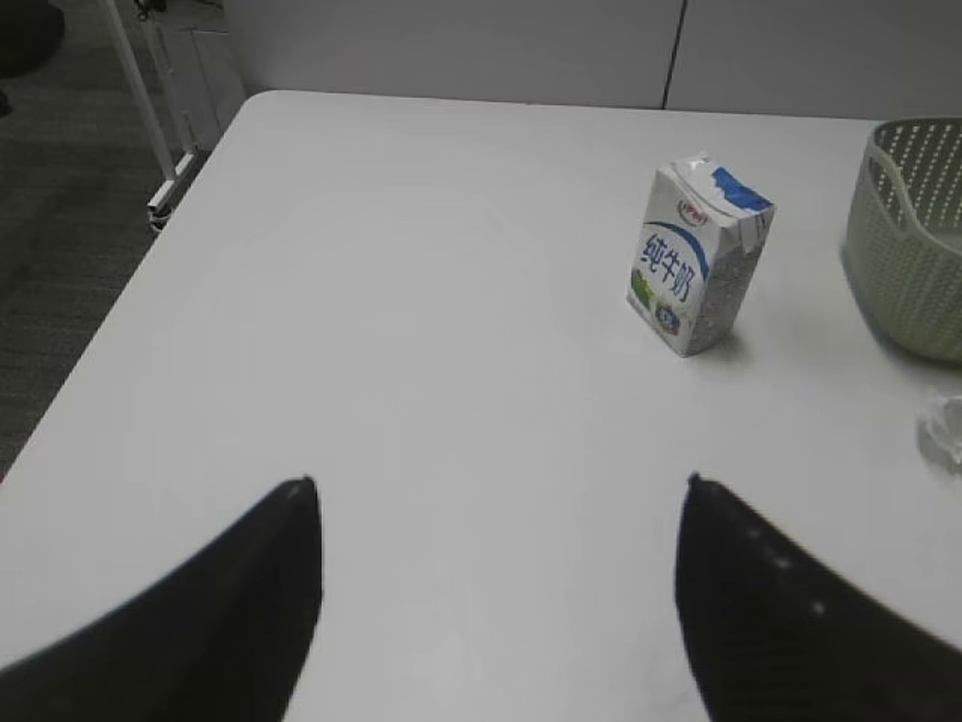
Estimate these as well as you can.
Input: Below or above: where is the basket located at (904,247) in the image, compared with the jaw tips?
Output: above
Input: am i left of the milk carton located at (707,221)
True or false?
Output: true
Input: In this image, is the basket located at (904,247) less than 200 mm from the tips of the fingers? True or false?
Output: false
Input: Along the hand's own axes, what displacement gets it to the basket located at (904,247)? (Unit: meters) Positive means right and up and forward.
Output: 0.243, -0.030, 0.331
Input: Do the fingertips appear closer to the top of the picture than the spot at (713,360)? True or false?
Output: false
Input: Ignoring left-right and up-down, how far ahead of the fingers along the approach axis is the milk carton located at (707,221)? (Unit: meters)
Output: 0.316
